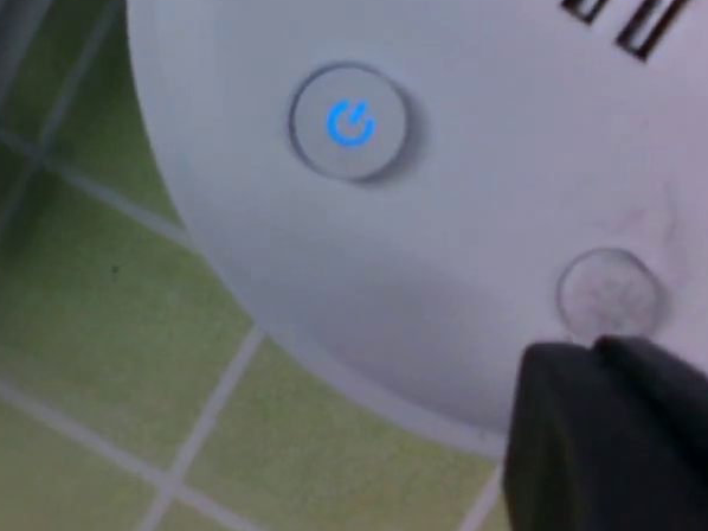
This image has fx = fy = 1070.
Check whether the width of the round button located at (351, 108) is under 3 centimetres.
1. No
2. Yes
2
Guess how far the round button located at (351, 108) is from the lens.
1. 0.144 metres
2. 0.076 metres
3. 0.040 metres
1
